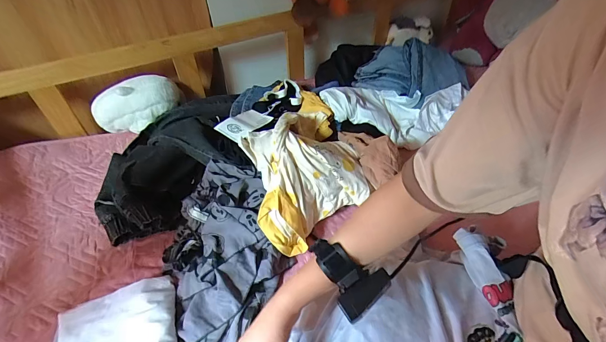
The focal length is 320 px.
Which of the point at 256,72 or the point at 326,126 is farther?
the point at 256,72

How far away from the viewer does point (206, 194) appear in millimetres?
657

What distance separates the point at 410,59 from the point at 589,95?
762mm

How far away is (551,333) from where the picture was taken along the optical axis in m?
0.355

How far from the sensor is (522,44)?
9.97 inches

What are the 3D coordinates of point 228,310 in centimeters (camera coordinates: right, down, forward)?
(-12.5, 23.4, 53.5)

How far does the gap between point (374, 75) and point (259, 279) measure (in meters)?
0.712

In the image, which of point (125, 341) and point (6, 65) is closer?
point (125, 341)

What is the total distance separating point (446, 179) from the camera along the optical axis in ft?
1.066

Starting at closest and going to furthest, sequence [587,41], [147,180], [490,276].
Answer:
1. [587,41]
2. [490,276]
3. [147,180]

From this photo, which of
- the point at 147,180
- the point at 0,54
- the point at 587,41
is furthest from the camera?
the point at 0,54

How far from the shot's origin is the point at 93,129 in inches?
36.02

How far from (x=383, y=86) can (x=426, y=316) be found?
690 millimetres

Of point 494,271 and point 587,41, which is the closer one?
point 587,41

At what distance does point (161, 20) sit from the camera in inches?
35.91

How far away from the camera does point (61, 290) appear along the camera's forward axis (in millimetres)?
613

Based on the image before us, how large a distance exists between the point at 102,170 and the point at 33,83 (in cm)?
25.5

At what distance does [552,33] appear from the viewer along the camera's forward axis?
0.232m

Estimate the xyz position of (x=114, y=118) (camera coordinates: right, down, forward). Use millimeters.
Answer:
(-512, -143, 864)

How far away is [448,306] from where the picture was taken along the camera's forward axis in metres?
0.441

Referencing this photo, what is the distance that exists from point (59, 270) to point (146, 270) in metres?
0.180

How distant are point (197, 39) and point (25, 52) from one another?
426 millimetres

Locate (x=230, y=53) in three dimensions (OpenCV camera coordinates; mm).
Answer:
(-225, -365, 988)
